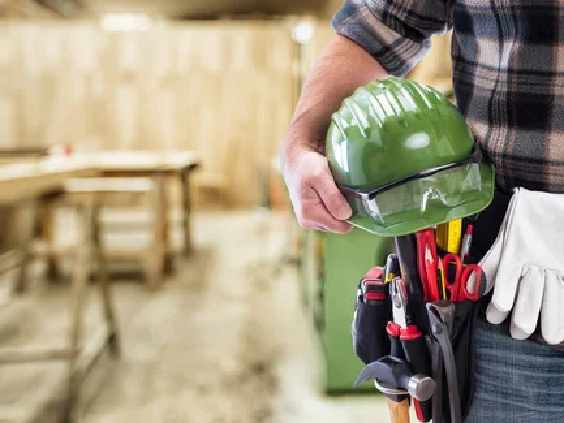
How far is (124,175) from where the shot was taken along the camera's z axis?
4.71 metres

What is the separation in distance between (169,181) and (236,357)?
18.6ft

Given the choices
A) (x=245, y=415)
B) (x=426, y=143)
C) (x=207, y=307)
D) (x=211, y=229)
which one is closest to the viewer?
(x=426, y=143)

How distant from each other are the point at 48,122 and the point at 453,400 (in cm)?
894

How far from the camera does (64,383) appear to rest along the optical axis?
2.72 metres

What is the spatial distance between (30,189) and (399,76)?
185 cm

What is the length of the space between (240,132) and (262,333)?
19.1ft

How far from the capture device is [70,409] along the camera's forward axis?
2.44 m

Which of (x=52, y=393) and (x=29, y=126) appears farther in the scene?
(x=29, y=126)

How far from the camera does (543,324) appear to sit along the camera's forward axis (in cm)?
72

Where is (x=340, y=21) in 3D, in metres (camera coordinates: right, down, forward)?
(0.08, -0.26, 0.84)

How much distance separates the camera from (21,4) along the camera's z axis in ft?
36.1

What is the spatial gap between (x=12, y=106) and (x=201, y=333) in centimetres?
661

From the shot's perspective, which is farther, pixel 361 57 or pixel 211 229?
pixel 211 229

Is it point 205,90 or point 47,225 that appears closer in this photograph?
point 47,225

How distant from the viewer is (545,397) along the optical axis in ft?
2.38

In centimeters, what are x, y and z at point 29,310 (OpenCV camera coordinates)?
(-165, 64, 394)

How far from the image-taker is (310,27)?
338 inches

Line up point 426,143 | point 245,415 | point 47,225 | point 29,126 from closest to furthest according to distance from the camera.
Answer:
point 426,143 → point 245,415 → point 47,225 → point 29,126

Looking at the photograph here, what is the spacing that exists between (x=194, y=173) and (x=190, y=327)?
4.77 meters

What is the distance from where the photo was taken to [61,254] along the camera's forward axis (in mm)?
4614

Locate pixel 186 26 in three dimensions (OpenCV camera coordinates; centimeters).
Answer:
(-136, -264, 876)

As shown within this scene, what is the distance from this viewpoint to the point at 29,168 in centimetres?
275
